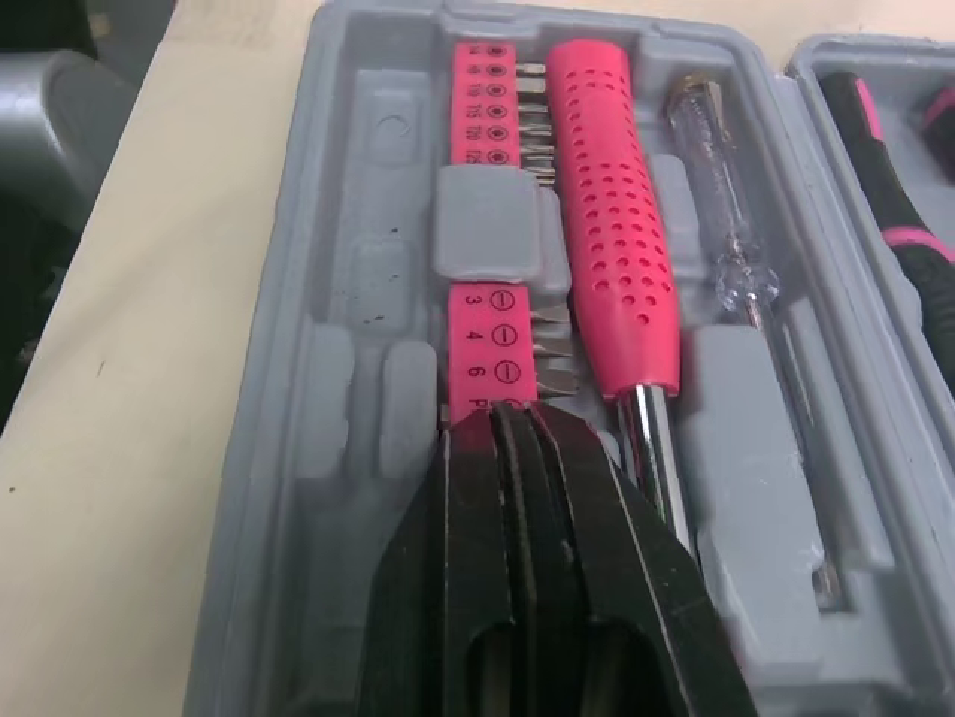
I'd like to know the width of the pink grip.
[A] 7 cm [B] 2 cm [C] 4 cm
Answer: B
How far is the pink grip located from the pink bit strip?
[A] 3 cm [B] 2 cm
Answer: A
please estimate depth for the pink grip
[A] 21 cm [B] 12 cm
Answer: B
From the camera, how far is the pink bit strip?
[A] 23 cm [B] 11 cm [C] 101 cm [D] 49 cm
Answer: B
